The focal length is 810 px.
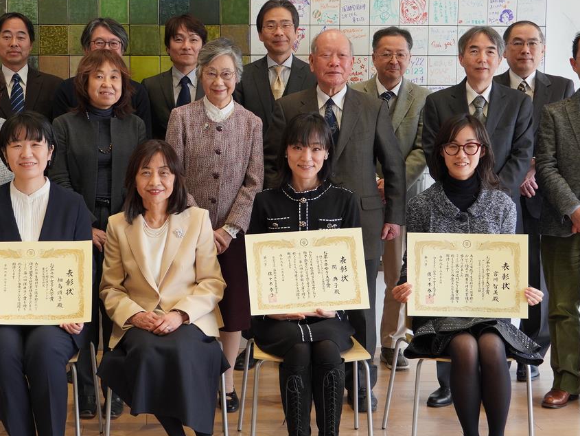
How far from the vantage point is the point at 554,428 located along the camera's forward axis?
12.1 ft

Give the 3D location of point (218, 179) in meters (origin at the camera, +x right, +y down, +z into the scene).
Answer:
(-0.32, -0.17, 3.57)

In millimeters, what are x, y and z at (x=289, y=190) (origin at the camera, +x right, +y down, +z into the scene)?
(-5, -111, 3302)

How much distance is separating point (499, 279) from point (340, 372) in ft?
2.32

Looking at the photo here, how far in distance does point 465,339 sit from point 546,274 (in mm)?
1167

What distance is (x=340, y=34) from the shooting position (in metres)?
3.59

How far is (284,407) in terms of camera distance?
3.01 metres

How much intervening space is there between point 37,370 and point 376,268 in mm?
1682

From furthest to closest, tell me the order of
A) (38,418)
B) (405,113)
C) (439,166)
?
1. (405,113)
2. (439,166)
3. (38,418)

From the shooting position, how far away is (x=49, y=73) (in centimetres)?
445

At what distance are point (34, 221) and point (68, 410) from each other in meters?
1.07

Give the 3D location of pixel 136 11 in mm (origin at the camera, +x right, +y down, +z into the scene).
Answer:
(-895, -1203, 4614)

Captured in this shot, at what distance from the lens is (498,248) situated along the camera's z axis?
3167mm

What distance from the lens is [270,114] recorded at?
3.96 meters

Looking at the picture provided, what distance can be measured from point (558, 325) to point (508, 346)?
103 cm

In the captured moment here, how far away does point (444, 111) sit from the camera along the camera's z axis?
3.96 m

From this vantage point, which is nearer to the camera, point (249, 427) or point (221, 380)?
point (221, 380)

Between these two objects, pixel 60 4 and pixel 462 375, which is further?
pixel 60 4

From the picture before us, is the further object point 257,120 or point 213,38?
point 213,38

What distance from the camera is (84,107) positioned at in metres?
3.52

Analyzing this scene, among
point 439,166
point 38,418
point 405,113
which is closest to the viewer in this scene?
point 38,418

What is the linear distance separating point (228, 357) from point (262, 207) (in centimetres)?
80

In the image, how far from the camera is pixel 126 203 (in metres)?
3.15
